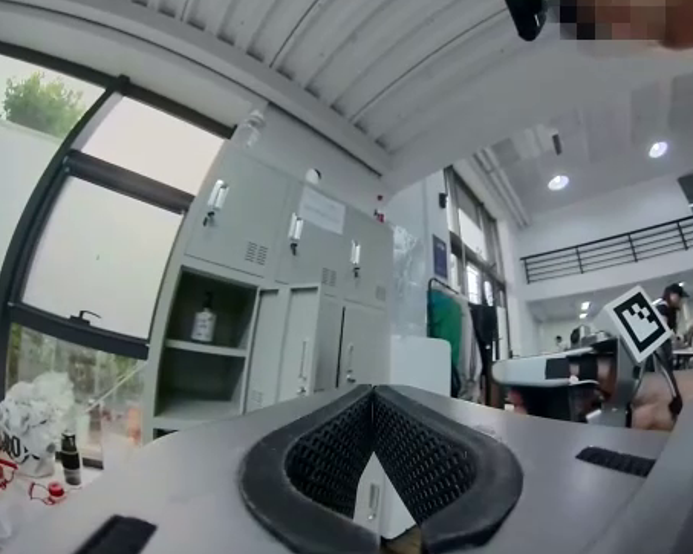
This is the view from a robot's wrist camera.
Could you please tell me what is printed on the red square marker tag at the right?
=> The tag is actually black and white rather than red, and it shows a blocky pattern.
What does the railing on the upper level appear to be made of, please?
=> It appears to be made of dark-painted metal.
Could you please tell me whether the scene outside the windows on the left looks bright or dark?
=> It looks bright, as if it is daytime.
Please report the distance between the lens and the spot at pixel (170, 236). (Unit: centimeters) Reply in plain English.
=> Seen from the camera, the spot at pixel (170, 236) lies at a depth of 115.3 centimetres.
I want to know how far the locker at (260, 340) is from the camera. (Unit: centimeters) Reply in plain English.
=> The depth of the locker at (260, 340) is 68.8 centimetres.
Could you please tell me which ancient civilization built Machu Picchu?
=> The Inca
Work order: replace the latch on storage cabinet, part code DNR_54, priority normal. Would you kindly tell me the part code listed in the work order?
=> DNR_54
